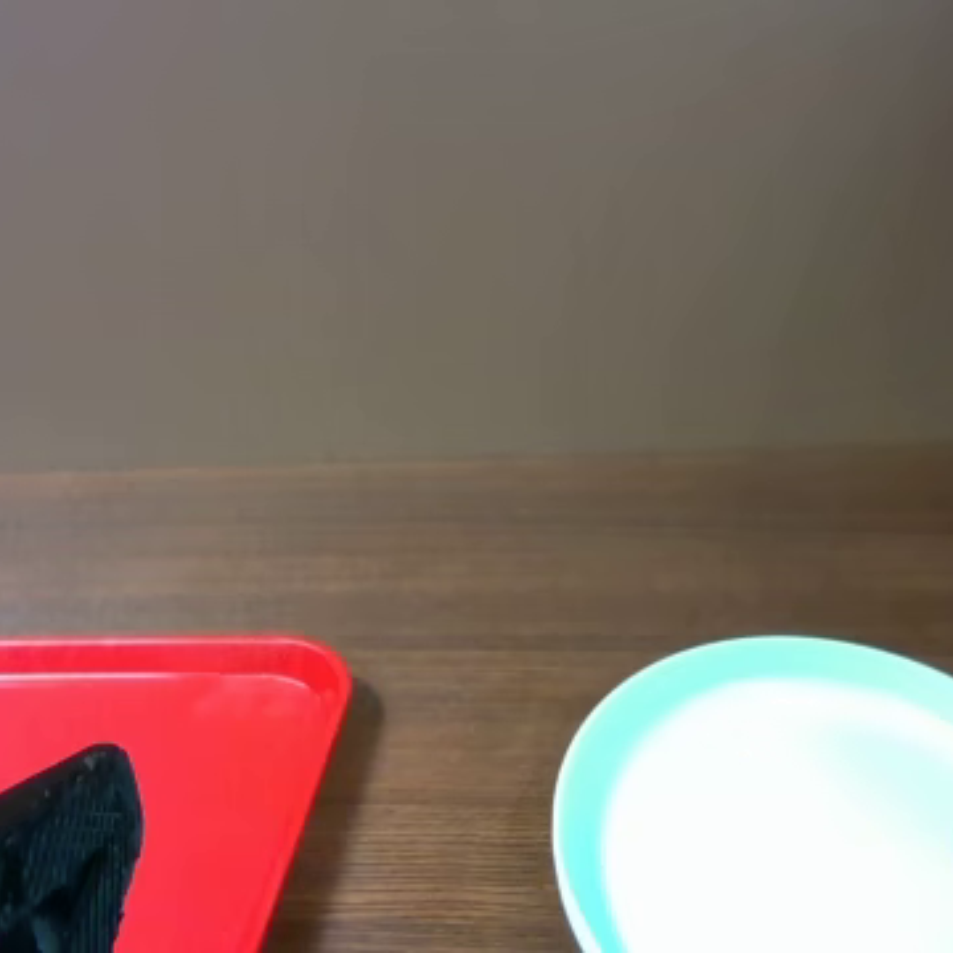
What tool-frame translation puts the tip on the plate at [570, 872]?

The move is 0.6 centimeters to the right, 16.2 centimeters down and 12.7 centimeters forward.

